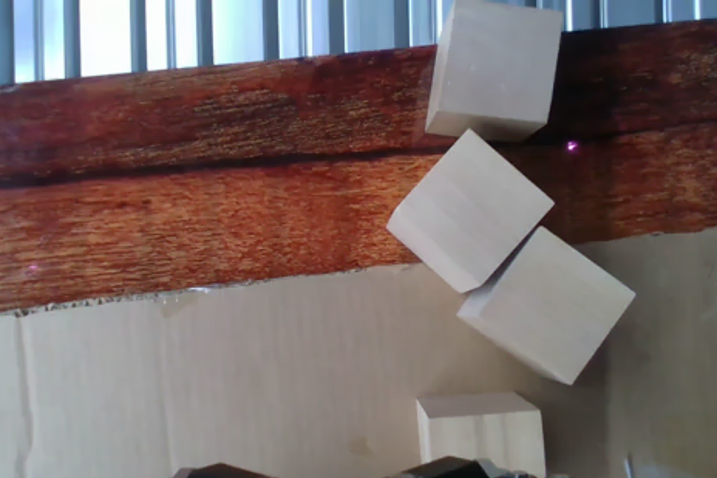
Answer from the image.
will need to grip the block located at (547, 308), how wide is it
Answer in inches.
2.4 in
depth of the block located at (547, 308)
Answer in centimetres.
36.2 cm
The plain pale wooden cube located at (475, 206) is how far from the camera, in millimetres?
365 mm
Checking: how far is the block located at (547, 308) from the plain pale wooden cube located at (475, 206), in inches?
2.6 in
